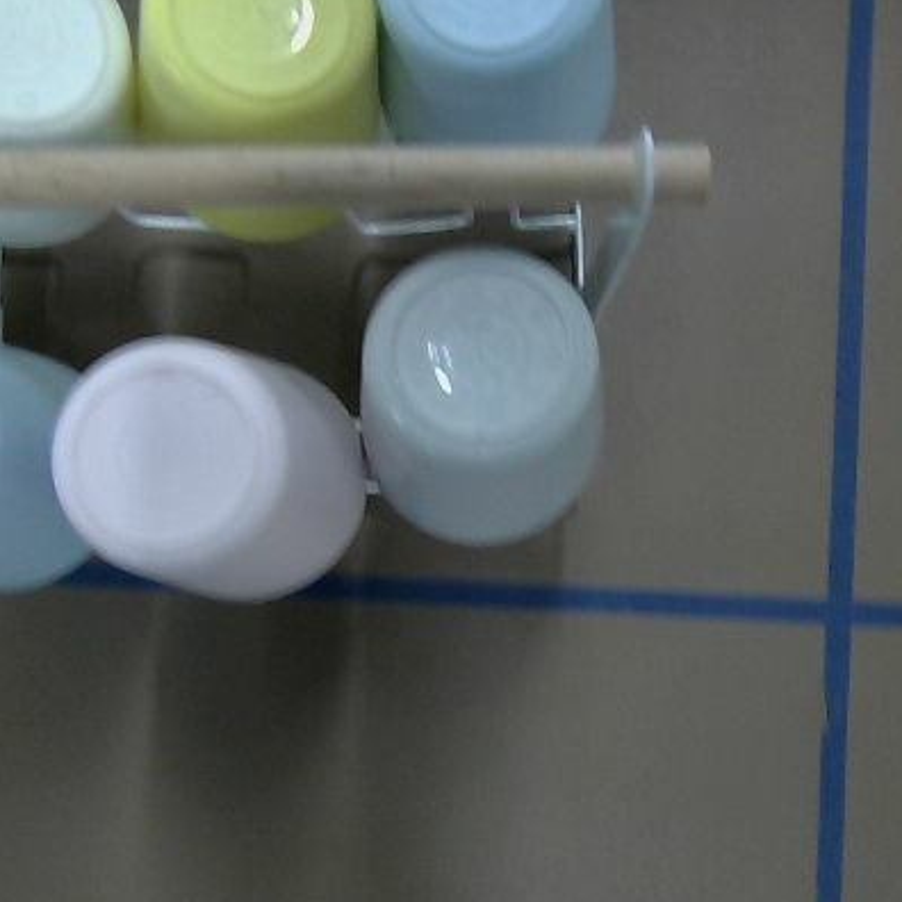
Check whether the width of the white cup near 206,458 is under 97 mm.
Yes.

